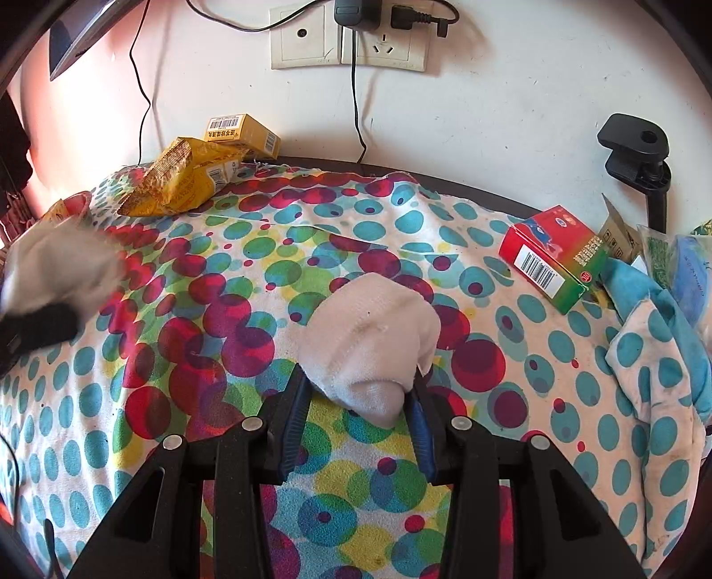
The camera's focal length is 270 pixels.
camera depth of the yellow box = 8.2 inches
